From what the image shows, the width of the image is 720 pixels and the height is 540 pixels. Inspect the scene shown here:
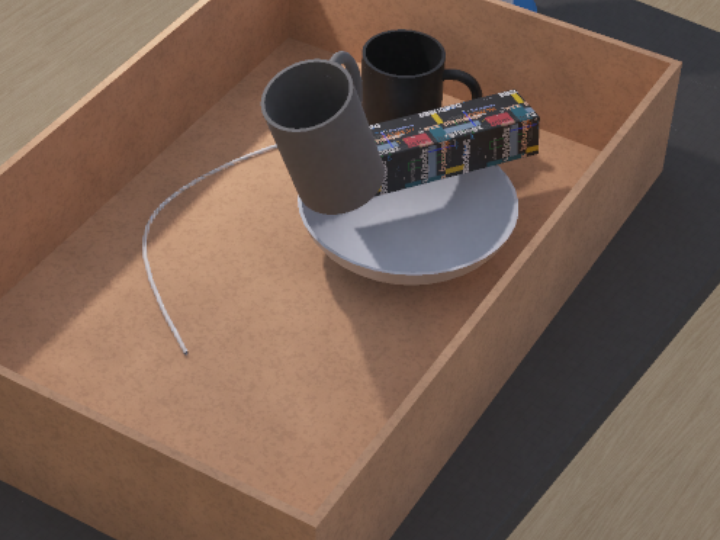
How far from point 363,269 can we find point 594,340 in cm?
19.5

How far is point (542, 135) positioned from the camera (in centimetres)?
161.1

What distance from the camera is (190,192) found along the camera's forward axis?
5.042 ft

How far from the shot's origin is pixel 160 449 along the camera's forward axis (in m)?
1.158

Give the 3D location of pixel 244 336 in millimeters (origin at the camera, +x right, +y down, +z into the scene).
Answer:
(-93, 53, 1406)

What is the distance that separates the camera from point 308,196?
4.598ft

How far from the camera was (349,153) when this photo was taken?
4.462 feet

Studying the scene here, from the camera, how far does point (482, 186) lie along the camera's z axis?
151.5 cm

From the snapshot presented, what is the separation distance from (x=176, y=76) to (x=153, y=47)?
0.191ft

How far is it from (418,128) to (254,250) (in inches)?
6.80

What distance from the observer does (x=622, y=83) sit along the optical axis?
5.050ft

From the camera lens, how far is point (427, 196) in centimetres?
153.1

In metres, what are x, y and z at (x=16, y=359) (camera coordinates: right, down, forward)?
(-0.271, 0.070, 1.379)

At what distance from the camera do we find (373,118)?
156.6 cm

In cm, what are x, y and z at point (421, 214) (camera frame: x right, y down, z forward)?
(5.3, -4.8, 151.8)
